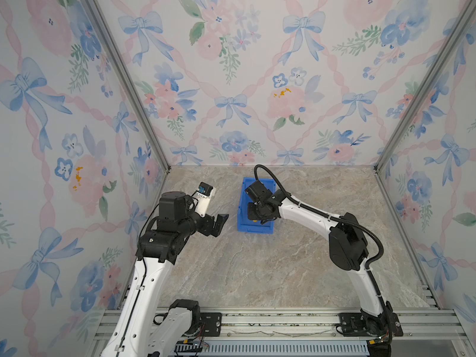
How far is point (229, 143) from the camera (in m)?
1.148
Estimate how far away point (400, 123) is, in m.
1.028
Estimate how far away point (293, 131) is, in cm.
108.5
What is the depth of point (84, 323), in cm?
69.6
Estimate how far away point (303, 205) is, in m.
0.637
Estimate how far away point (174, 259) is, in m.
0.497
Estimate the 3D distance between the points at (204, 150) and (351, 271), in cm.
90.1
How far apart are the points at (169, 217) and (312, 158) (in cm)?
90.1
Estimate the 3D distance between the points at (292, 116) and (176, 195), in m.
0.698
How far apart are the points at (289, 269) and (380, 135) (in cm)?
78.9
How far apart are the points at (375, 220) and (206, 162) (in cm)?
90.9
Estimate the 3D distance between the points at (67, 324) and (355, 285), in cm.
82.9
